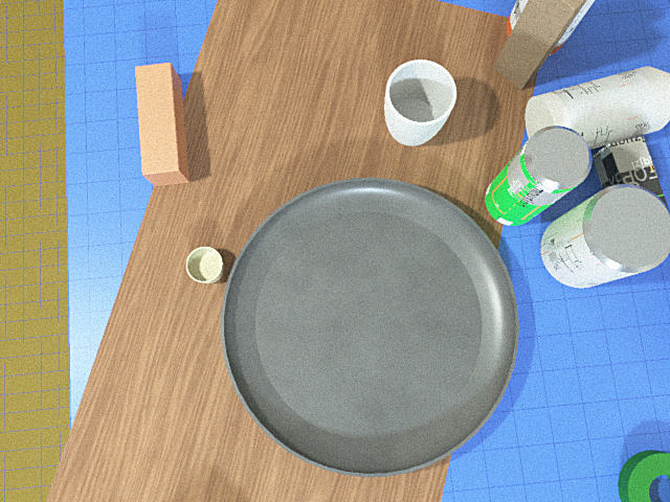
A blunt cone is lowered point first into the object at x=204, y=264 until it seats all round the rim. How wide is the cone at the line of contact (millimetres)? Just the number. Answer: 33
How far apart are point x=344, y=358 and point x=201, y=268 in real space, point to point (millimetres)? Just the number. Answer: 166
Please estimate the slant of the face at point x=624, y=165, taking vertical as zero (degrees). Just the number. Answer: 90
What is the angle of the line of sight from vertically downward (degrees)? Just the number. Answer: 10
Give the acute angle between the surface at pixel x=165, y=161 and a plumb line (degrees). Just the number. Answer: 90
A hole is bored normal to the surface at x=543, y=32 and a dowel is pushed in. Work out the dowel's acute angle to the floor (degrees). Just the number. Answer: 0
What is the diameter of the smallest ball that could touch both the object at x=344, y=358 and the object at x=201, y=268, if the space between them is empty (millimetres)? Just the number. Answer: 12
